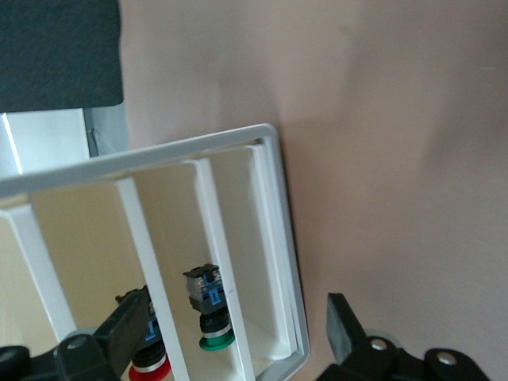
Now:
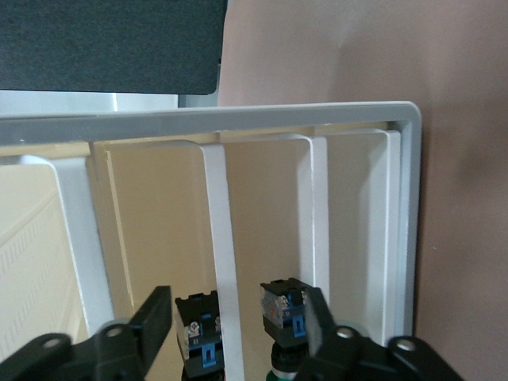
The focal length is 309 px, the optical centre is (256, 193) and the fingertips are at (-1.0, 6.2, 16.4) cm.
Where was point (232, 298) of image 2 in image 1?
[159, 285]
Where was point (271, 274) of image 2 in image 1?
[189, 263]
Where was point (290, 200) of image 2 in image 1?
[193, 205]
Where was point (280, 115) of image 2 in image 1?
[170, 150]
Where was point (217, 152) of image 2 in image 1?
[129, 183]
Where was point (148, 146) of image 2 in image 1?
[74, 188]
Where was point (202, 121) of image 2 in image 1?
[112, 165]
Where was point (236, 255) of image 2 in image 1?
[157, 255]
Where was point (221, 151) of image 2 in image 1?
[132, 181]
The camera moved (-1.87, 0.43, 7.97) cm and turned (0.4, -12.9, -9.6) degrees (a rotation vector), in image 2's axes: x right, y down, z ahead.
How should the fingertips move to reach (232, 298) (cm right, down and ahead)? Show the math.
In image 1: (159, 285)
Lens distortion: small
Corrected for the turn = (159, 285) rotated by (-0.4, 12.9, 9.6) degrees = (218, 272)
Parallax in y = 272 - 298 = -26 px
Pixels from centre = 272 - 193 = 79 px
Depth = (focal length * move down - pixels from centre * move ahead) / parallax = (309 * 0.43 - 79 * 7.97) / (-26) = (132.87 - 629.63) / (-26) = -496.76 / (-26) = 19.1 cm
Right of the camera = (x - centre x) * depth / focal length = (232 - 256) * 19.1 / 309 = -1.5 cm
Down from the camera = (y - centre y) * depth / focal length = (298 - 193) * 19.1 / 309 = 6.5 cm
Offset = (right, down, depth) - fingertips = (-1.5, 6.5, 19.1) - (-1.0, 6.2, 16.4) = (-0.5, 0.3, 2.7) cm
Is that point where the fingertips would close? no
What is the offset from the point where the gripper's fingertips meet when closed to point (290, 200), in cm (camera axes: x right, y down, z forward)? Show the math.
In image 1: (193, 205)
Lens distortion: small
Corrected for the turn = (193, 205) rotated by (-0.4, 12.9, 9.6) degrees = (262, 202)
Parallax in x = 262 - 290 = -28 px
Pixels from centre = 262 - 256 = 6 px
Depth = (focal length * move right - pixels from centre * move ahead) / parallax = (309 * (-1.87) - 6 * 7.97) / (-28) = (-577.83 - 47.82) / (-28) = -625.65 / (-28) = 22.3 cm
Right of the camera = (x - centre x) * depth / focal length = (290 - 256) * 22.3 / 309 = 2.5 cm
Down from the camera = (y - centre y) * depth / focal length = (200 - 193) * 22.3 / 309 = 0.5 cm
Offset = (right, down, depth) - fingertips = (2.5, 0.5, 22.3) - (-1.0, 6.2, 16.4) = (3.5, -5.7, 5.9) cm
Is that point where the fingertips would close? no
